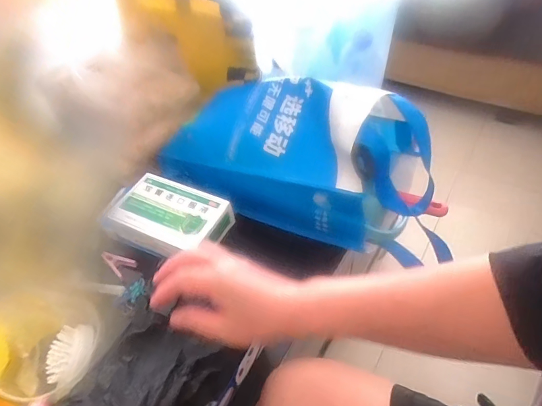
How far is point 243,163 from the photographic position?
538mm

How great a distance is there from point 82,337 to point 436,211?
470mm

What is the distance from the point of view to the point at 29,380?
1.437 ft

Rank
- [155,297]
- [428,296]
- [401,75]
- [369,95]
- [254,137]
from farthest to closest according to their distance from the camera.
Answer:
1. [401,75]
2. [254,137]
3. [369,95]
4. [155,297]
5. [428,296]

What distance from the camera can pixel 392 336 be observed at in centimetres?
32.3

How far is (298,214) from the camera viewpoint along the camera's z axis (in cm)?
52.9

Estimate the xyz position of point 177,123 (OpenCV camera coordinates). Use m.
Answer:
(-0.149, -0.126, 0.641)

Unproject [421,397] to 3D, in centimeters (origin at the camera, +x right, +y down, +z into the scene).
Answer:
(16.4, 21.2, 44.0)

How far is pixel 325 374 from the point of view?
1.380 feet

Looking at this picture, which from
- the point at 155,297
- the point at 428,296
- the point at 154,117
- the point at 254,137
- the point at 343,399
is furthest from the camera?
the point at 154,117

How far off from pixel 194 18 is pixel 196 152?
0.209 metres

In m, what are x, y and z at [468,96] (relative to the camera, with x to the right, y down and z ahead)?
(0.651, -0.351, 1.330)

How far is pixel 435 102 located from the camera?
137.0 centimetres

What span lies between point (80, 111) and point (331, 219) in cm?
40.2

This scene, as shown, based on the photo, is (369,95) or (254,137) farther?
(254,137)

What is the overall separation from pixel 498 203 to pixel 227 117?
111.2 cm

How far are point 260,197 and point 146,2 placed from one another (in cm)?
32.3

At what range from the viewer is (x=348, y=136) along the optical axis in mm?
474

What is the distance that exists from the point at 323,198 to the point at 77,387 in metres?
0.329

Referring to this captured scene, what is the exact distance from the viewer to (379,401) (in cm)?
40.6

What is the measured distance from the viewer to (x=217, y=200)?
20.32 inches

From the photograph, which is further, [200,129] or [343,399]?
[200,129]

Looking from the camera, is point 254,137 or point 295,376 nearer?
point 295,376
